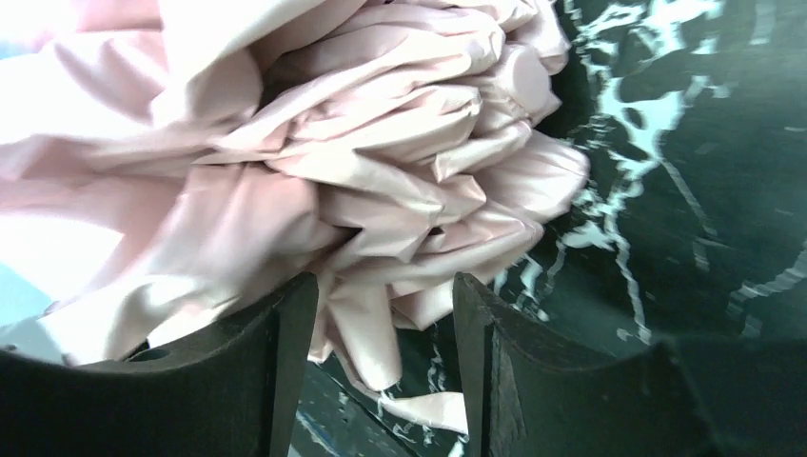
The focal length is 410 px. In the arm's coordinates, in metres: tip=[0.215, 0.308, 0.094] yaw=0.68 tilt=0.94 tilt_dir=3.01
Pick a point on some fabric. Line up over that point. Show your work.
Fabric: pixel (382, 181)
Spot straight below the gripper: (382, 281)
Gap right in the image ≈ 0.016 m
Gap up in the image ≈ 0.039 m
Image right, in the arm's axes = (cos(yaw), sin(yaw)) = (cos(0.68), sin(0.68)) = (0.778, 0.629)
Image up, in the arm's axes = (-sin(yaw), cos(yaw)) = (-0.629, 0.778)
Move = gap right × image right + gap up × image up = 0.016 × (0.778, 0.629) + 0.039 × (-0.629, 0.778) = (-0.012, 0.040) m
New position = tip + move = (0.215, 0.308) + (-0.012, 0.040) = (0.203, 0.348) m
Distance to move = √((-0.012)² + 0.040²) = 0.042 m
Lined up to begin with (within 0.02 m)? 0.042 ≥ 0.02, so no
